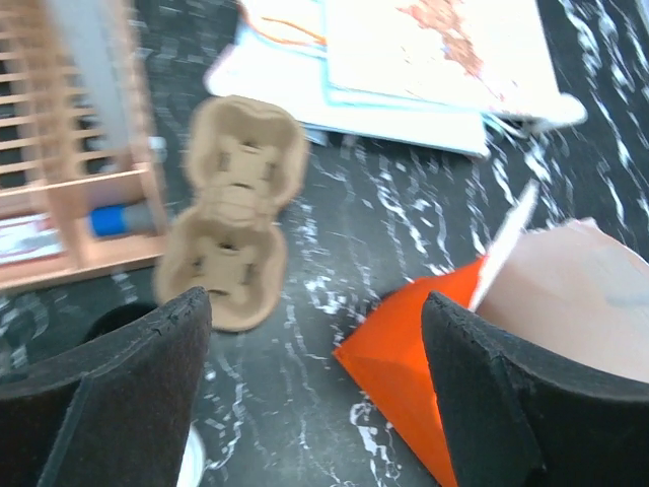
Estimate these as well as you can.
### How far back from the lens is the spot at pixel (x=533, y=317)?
It's roughly 320 millimetres from the lens.

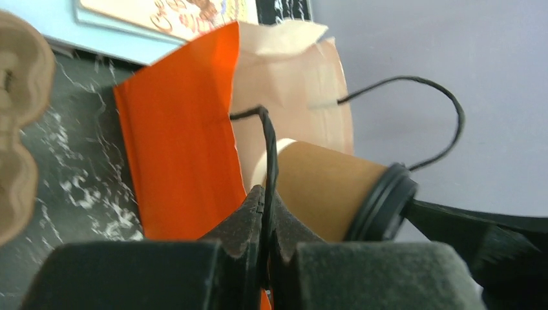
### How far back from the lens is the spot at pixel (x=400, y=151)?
It's roughly 643 millimetres from the lens.

